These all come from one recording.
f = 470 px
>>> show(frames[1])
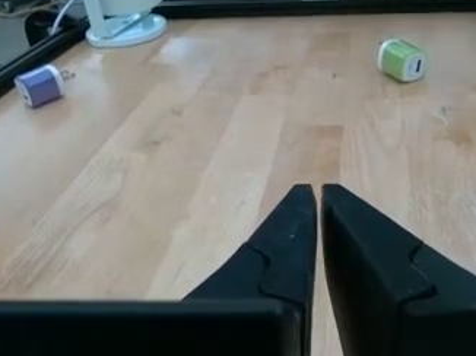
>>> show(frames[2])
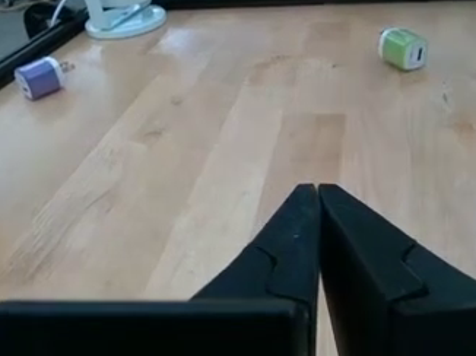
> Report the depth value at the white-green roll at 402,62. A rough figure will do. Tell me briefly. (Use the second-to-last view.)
From where the picture was taken, the white-green roll at 402,62 is about 42cm away.
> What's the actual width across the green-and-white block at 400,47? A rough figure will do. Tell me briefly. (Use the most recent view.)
From the image, the width of the green-and-white block at 400,47 is estimated at 4cm.
